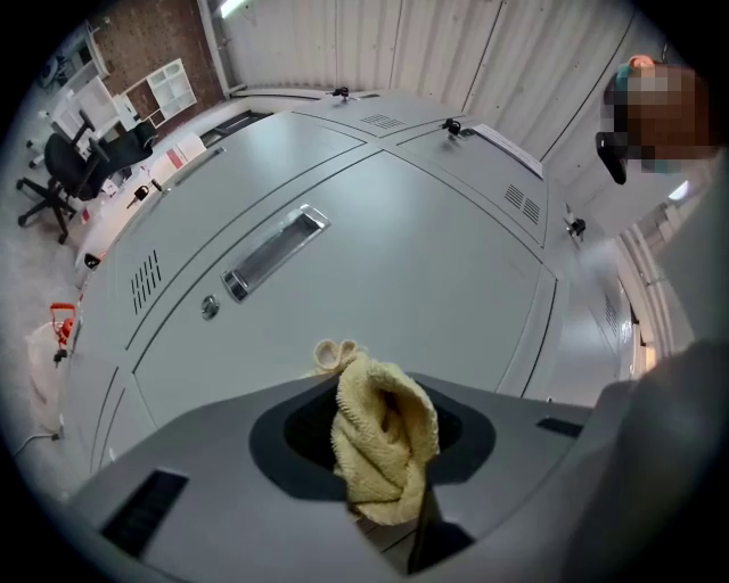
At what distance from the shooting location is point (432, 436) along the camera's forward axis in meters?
0.06

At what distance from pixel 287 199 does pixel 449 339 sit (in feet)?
0.66

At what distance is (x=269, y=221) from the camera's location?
0.491 feet

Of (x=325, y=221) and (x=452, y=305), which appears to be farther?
(x=325, y=221)

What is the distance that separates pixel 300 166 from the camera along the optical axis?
18.2cm

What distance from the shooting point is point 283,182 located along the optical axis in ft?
0.56

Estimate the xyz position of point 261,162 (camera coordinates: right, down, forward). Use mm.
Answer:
(-148, -179, 187)

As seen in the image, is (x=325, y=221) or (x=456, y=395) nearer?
(x=456, y=395)

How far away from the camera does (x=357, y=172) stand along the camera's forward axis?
18.2 cm

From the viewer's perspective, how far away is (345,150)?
200 mm

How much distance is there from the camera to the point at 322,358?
0.11m

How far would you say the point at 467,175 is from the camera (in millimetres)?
203

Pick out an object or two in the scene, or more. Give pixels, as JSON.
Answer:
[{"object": "cloth", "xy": [382, 438]}]

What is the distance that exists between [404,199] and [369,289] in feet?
0.36

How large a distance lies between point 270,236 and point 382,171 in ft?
0.49

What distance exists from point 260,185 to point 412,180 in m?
0.18

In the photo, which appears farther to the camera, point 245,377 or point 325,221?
point 325,221

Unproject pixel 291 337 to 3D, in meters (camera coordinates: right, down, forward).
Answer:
(-0.055, 0.035, 0.116)
